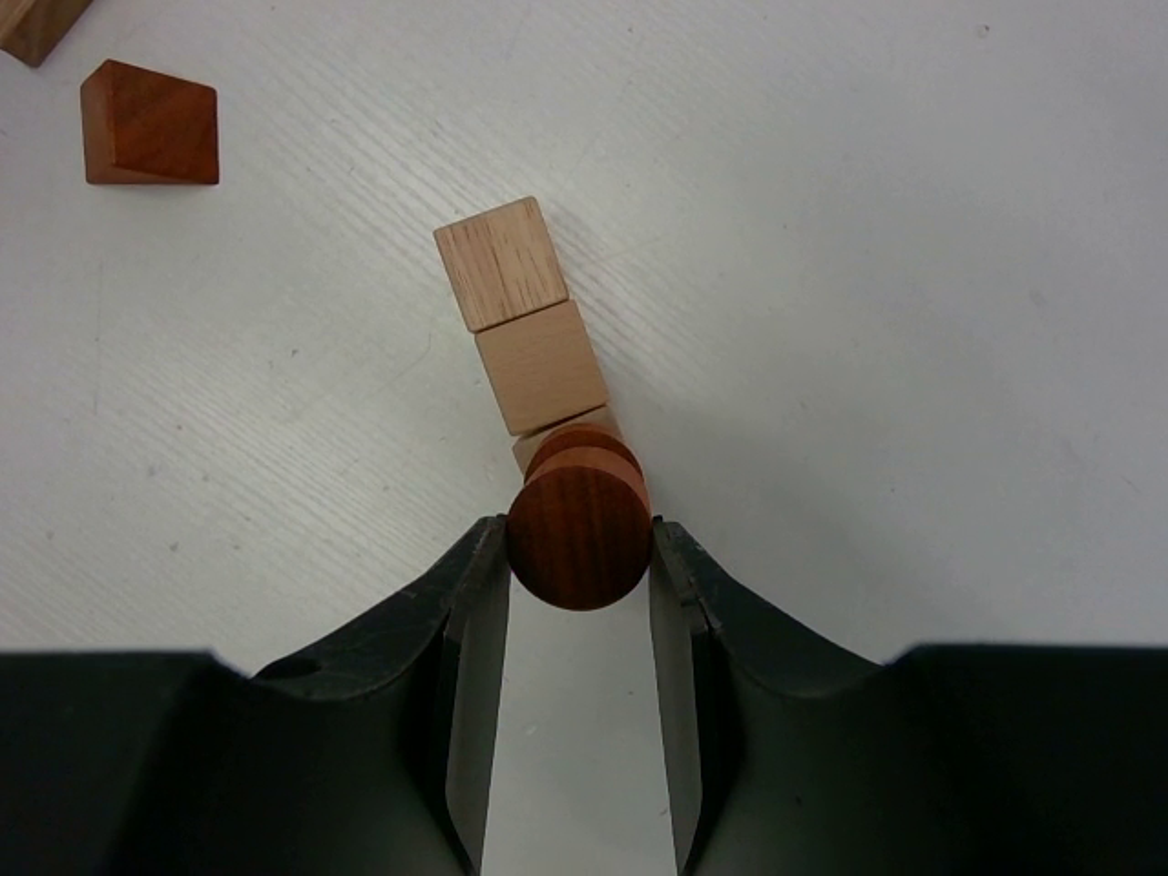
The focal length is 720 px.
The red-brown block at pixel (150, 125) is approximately 0.037 meters in width.
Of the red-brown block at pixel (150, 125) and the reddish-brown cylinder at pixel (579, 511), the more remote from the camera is the red-brown block.
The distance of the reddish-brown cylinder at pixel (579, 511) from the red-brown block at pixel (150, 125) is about 0.176 meters.
